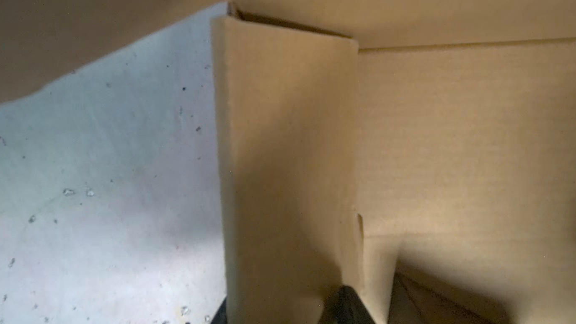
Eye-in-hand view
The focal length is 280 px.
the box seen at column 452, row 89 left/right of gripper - right
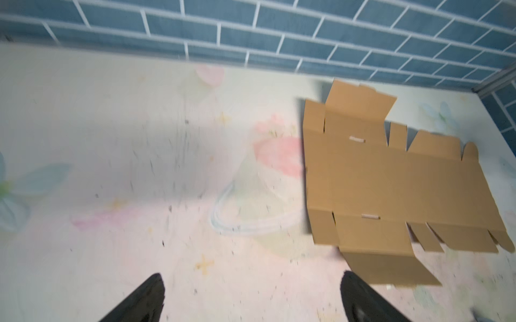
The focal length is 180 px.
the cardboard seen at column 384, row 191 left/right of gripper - right
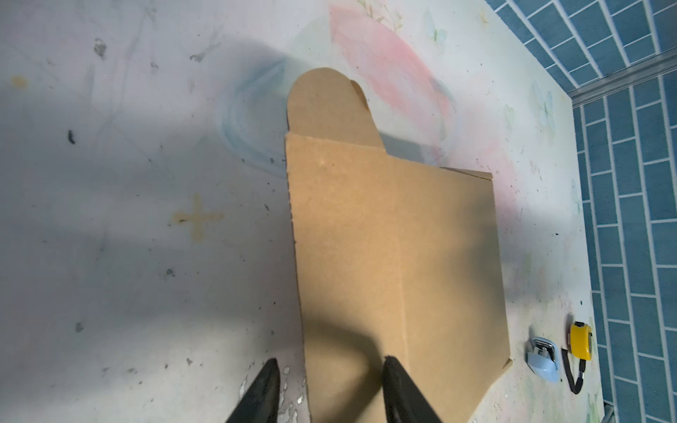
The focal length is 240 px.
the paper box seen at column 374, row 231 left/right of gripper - right
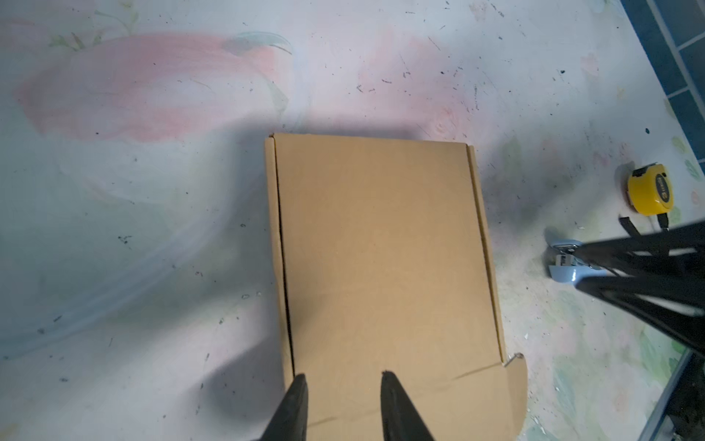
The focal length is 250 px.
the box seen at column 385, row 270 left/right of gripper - right
